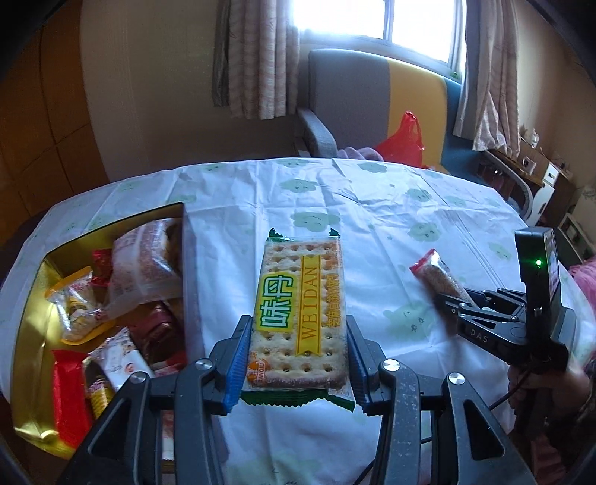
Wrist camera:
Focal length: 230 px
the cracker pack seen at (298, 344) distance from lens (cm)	10.0
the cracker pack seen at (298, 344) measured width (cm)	4.5
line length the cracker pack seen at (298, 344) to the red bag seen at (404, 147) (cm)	80.2
